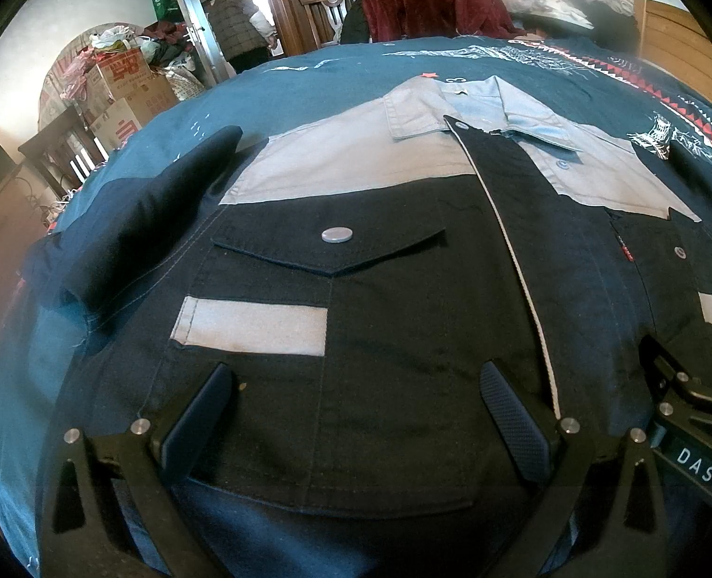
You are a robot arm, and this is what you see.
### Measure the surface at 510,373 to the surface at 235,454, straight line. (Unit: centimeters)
7.9 centimeters

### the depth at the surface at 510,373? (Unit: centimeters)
6.7 centimeters

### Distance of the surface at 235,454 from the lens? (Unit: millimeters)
65 millimeters

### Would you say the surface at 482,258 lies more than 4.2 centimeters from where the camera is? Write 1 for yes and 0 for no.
1

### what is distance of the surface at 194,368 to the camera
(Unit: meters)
0.082 meters

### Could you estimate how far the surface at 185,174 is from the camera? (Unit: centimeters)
12.0 centimeters

